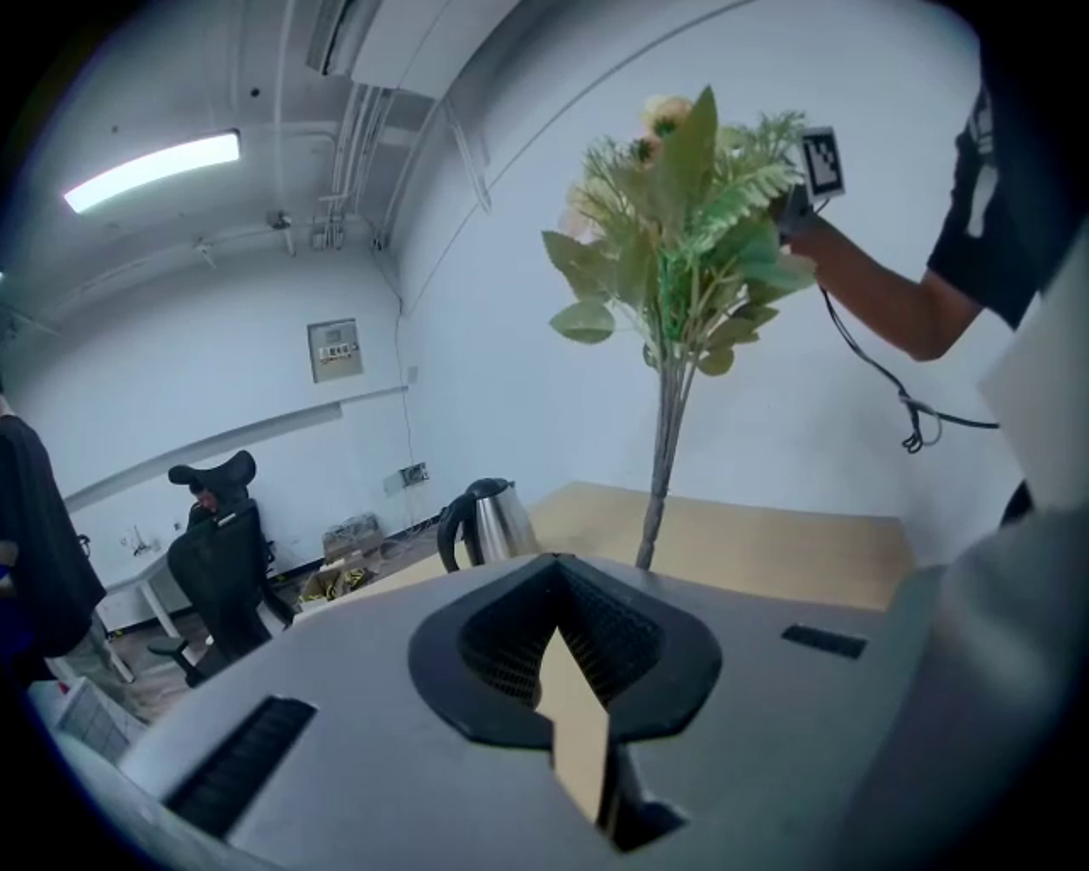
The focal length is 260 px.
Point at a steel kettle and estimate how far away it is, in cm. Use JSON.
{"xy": [497, 524], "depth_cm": 47.3}
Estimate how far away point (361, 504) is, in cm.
205.3
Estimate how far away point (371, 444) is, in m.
2.112
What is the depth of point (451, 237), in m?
1.216
